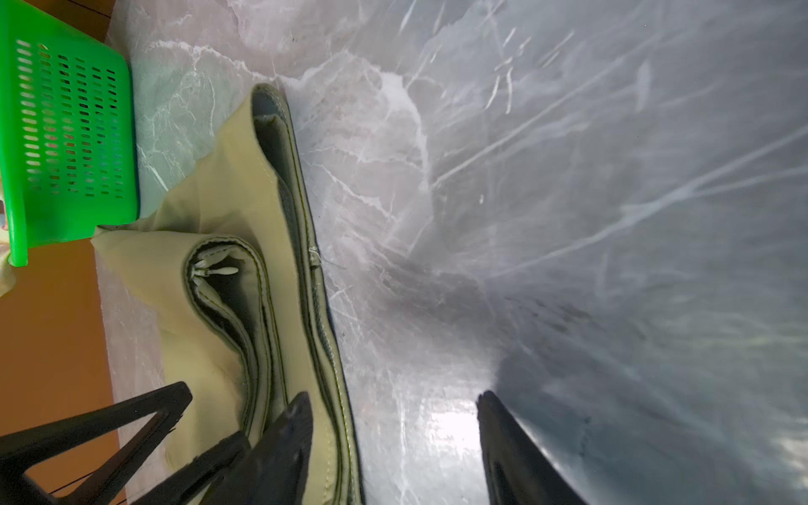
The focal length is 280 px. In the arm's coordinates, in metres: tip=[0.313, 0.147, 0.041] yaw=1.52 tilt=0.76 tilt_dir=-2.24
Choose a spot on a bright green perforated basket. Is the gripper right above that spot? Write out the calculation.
Bright green perforated basket: pixel (68, 172)
Spot straight below the gripper: (432, 372)
Gap right in the picture ≈ -0.386 m
Gap up in the picture ≈ 0.109 m
Picture right, in the arm's axes = (cos(yaw), sin(yaw)) = (cos(1.52), sin(1.52)) = (0.051, 0.999)
Picture up, in the arm's axes = (-sin(yaw), cos(yaw)) = (-0.999, 0.051)
Move = gap right × picture right + gap up × picture up = -0.386 × (0.051, 0.999) + 0.109 × (-0.999, 0.051) = (-0.129, -0.380) m
New position = tip + move = (0.313, 0.147) + (-0.129, -0.380) = (0.184, -0.233) m
Distance to move = √((-0.129)² + (-0.380)²) = 0.401 m
Lined up (within 0.02 m)? 0.401 ≥ 0.02, so no
